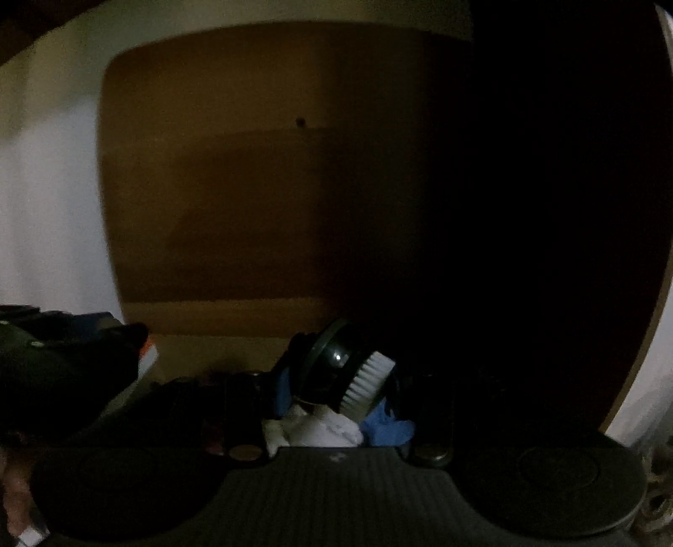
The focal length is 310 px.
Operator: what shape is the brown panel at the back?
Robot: roughly rectangular with rounded corners
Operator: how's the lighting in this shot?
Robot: it's pretty dim, with the right side almost lost in black shadow.
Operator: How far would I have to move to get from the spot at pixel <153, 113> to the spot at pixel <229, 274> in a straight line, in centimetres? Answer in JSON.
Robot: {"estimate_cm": 14.6}
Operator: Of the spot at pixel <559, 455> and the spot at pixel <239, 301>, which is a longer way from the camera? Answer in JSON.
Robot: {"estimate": "spot at pixel <239, 301>"}
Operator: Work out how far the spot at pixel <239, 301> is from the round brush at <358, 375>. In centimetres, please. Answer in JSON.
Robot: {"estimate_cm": 15.9}
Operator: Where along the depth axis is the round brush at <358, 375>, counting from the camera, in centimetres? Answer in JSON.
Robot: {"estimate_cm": 11.0}
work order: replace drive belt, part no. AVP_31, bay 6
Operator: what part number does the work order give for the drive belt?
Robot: the part number is AVP_31.
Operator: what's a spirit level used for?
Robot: it's used to check whether a surface is perfectly horizontal or vertical.
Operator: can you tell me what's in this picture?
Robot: a dark view over a black gripper shows a brush with white bristles next to some white and blue material, with a brown wooden-looking panel behind them.
